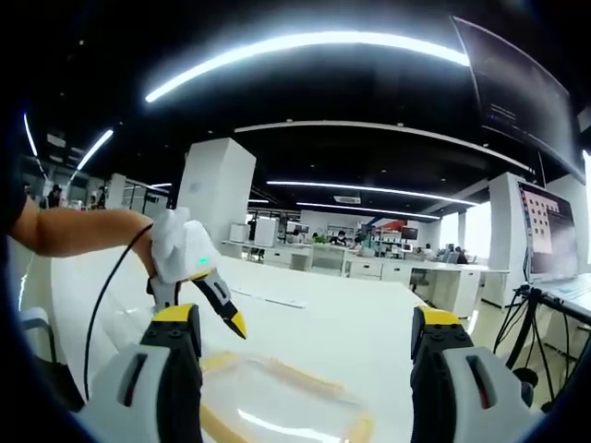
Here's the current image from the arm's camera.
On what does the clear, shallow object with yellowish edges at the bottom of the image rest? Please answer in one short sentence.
It rests on a white table.
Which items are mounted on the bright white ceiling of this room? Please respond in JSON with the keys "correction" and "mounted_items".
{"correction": "The ceiling is black rather than bright white.", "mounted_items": ["linear lights", "a pale rectangular vent or air-conditioning unit"]}
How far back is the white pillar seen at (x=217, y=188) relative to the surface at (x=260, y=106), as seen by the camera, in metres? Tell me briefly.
It's 0.57 m deeper.
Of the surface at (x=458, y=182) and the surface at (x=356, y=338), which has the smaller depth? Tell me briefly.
The surface at (x=356, y=338) sits closer.
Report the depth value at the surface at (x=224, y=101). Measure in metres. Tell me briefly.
2.22 m from the camera.
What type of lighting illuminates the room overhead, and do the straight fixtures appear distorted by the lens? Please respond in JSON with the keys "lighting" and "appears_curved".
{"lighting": "long, bright white strip lights", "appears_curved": true}
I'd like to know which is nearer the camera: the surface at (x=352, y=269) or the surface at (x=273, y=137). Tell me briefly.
The surface at (x=352, y=269) is closer to the camera.
